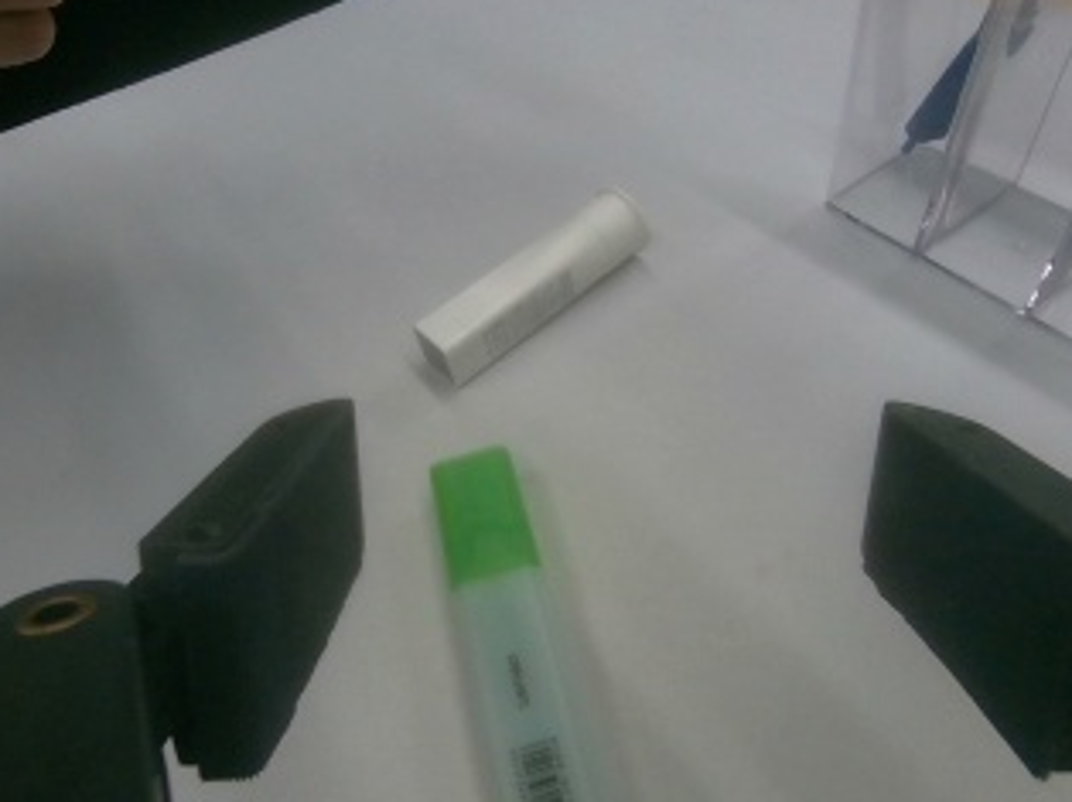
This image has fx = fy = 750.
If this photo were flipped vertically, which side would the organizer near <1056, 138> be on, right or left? Right
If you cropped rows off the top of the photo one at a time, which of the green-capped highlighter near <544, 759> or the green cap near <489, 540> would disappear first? The green cap
